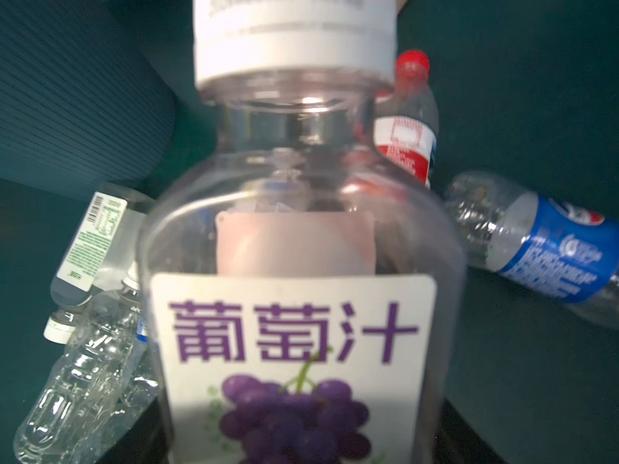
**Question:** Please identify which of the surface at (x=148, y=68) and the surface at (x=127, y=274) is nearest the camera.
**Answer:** The surface at (x=127, y=274)

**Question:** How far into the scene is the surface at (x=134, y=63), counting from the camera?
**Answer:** 26.7 centimetres

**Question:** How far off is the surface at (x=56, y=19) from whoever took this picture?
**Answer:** 18.1 centimetres

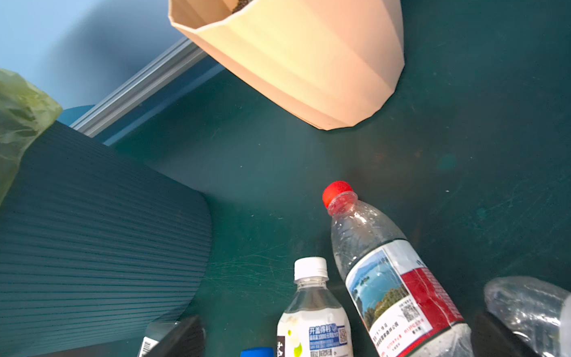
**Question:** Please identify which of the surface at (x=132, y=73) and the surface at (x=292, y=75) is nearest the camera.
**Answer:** The surface at (x=292, y=75)

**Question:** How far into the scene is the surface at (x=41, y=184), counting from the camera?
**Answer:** 25.4 centimetres

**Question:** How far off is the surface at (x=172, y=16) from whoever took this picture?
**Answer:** 24.5 centimetres

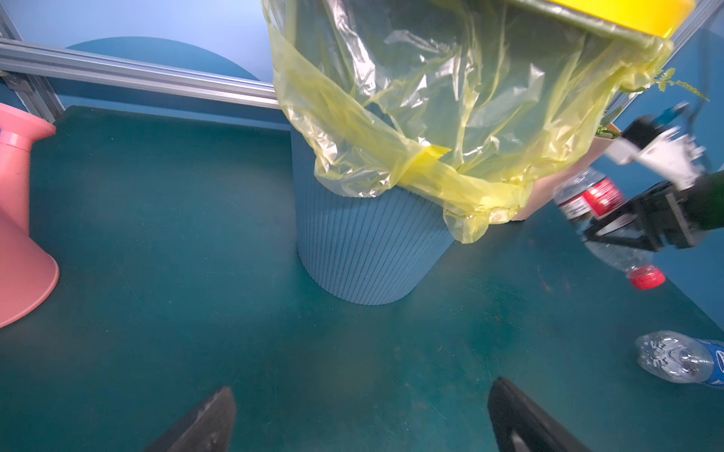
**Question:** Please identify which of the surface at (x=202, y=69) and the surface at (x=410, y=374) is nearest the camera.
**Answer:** The surface at (x=410, y=374)

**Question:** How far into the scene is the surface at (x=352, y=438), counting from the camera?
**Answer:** 22.6 centimetres

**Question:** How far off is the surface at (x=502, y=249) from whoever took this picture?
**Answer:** 46.1 centimetres

